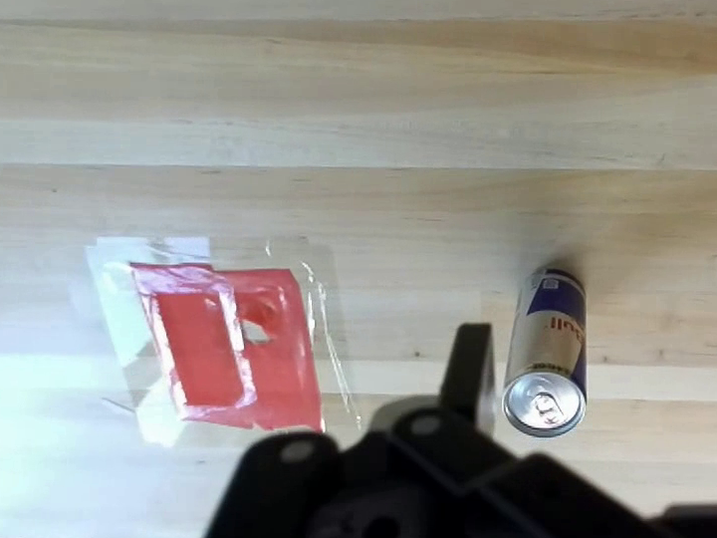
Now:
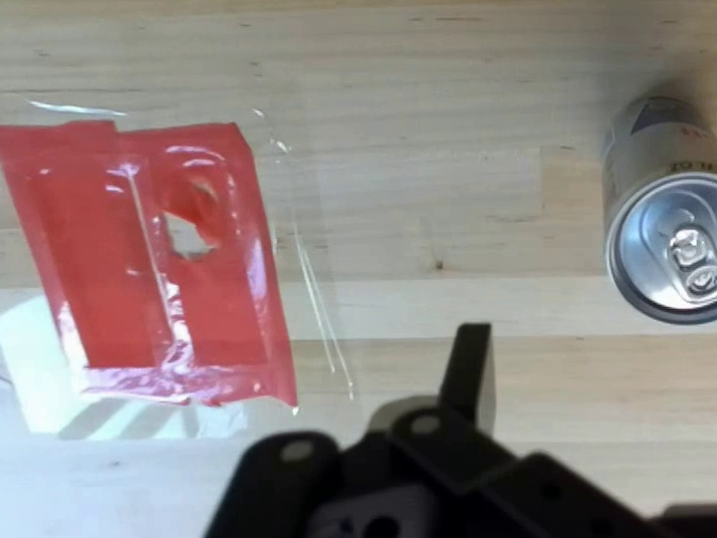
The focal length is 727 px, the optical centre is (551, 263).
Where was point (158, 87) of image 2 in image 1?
[241, 247]
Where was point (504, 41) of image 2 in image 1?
[458, 232]
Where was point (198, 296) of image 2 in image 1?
[261, 365]
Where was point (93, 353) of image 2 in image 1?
[190, 396]
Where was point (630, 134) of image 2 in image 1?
[527, 313]
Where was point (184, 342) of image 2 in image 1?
[251, 392]
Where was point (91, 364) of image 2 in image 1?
[188, 402]
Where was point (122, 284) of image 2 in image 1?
[212, 357]
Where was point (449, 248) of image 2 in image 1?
[423, 344]
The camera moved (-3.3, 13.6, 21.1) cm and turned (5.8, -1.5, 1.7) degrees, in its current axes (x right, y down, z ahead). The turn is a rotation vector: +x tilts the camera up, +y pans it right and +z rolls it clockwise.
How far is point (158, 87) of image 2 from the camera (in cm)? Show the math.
Match in image 1: (241, 247)
Lens distortion: small
Without the rotation = (241, 247) rotated by (-5.8, 1.5, -1.7) degrees = (263, 329)
Shift in y = 329 - 87 = 242 px
Pixels from centre = 329 - 263 = 66 px
Depth = (focal length · move down - pixels from centre · move ahead) / shift = (727 · 13.6 - 66 · 21.1) / 242 = (9887.2 - 1392.6) / 242 = 8494.6 / 242 = 35.1 cm
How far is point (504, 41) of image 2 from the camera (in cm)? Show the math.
Match in image 1: (458, 232)
Lens distortion: small
Without the rotation = (458, 232) rotated by (-5.8, 1.5, -1.7) degrees = (477, 308)
Shift in y = 308 - 41 = 267 px
Pixels from centre = 308 - 263 = 45 px
Depth = (focal length · move down - pixels from centre · move ahead) / shift = (727 · 13.6 - 45 · 21.1) / 267 = (9887.2 - 949.5) / 267 = 8937.7 / 267 = 33.5 cm
